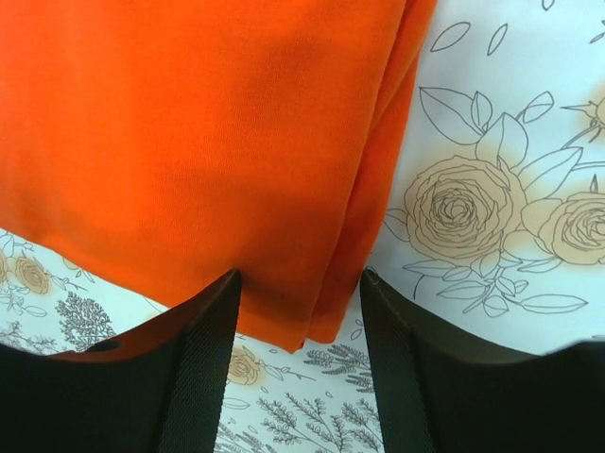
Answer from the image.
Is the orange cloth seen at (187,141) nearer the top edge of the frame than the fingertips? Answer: yes
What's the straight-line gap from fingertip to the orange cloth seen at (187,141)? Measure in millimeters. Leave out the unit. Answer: 67
